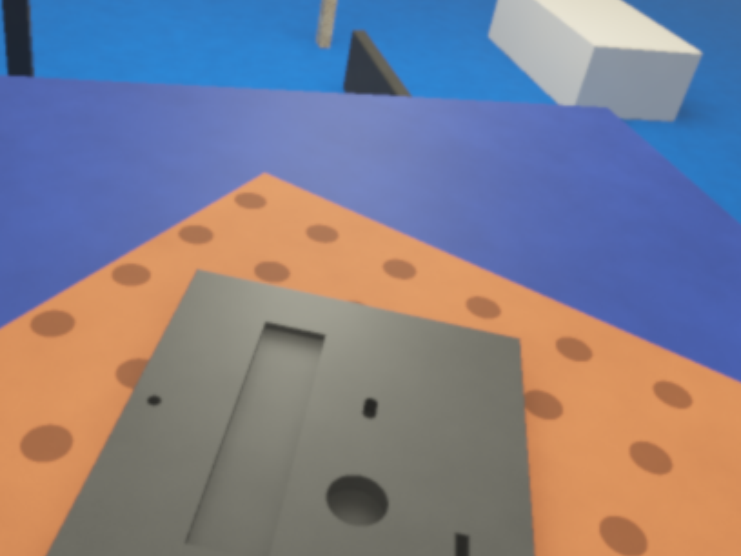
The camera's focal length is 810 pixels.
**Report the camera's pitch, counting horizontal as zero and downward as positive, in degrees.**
35

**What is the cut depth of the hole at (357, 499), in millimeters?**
7

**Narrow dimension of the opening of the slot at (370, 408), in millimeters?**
5

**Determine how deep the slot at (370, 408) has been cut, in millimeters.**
6

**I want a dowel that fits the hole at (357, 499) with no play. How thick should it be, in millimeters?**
19

